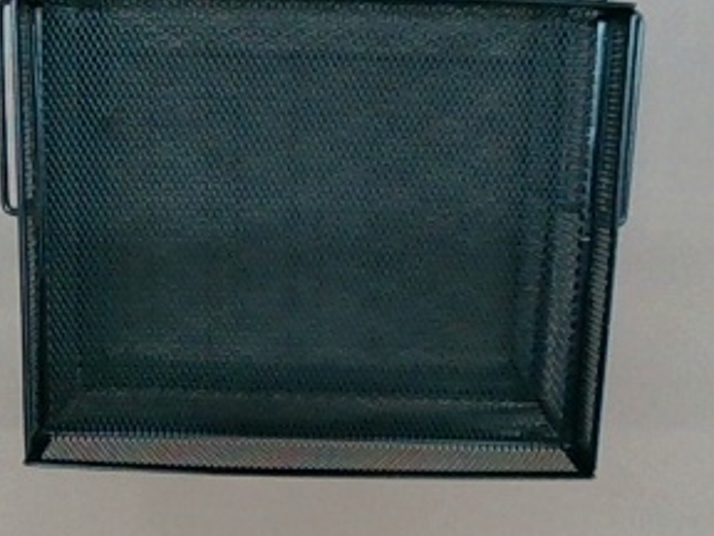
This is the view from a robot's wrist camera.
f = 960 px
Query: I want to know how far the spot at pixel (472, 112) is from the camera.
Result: 53.7cm
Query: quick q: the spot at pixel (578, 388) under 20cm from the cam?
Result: no
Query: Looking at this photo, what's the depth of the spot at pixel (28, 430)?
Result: 40.6cm
